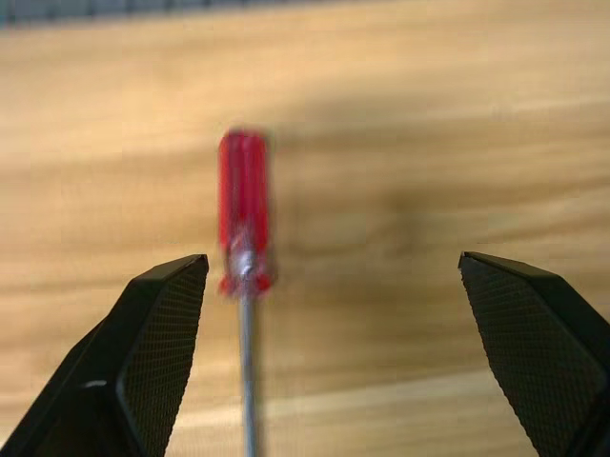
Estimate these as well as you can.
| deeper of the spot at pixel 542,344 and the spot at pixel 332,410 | spot at pixel 332,410 |
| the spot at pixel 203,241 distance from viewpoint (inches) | 8 |
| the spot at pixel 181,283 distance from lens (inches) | 3 |
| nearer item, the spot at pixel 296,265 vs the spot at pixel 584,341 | spot at pixel 584,341 |
